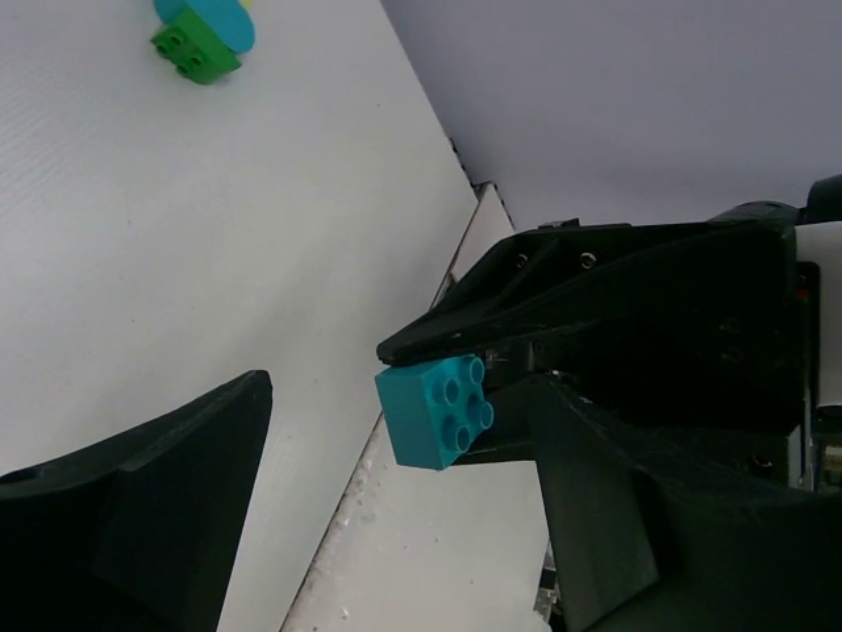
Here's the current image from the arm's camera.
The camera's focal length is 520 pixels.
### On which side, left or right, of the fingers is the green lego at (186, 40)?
left

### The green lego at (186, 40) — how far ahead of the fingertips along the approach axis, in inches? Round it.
~11 inches

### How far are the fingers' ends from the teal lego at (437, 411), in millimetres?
~18 millimetres

